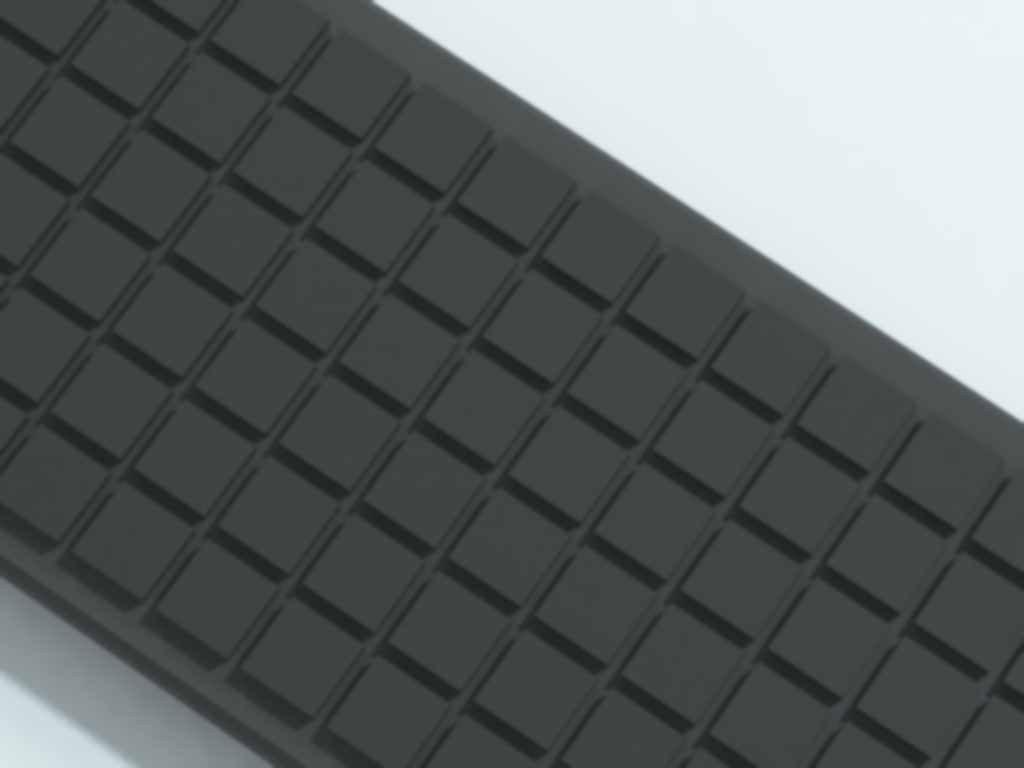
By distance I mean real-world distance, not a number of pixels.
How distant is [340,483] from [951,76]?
0.146 m

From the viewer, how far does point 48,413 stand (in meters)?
0.684

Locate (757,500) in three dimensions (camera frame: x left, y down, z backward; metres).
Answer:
(-0.045, 0.021, -0.675)

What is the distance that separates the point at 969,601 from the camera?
2.195 feet

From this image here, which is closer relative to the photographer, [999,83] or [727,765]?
[727,765]

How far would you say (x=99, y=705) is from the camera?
682 millimetres

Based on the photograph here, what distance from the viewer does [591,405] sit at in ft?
2.232

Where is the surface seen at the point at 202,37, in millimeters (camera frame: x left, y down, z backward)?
(59, -66, -705)

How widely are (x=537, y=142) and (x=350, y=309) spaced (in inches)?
1.92

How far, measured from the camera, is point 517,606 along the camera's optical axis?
0.672m

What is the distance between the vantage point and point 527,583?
0.671 m

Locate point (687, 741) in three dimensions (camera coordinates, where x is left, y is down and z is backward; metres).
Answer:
(-0.032, 0.064, -0.665)

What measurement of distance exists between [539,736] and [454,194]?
0.105m

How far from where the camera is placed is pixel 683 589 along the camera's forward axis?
67.0 cm

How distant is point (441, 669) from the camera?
0.666m

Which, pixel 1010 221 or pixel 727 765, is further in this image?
pixel 1010 221

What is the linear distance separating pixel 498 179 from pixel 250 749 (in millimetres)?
116

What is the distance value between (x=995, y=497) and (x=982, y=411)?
0.016m

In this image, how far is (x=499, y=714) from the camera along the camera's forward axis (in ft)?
2.178

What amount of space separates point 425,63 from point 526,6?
29 millimetres
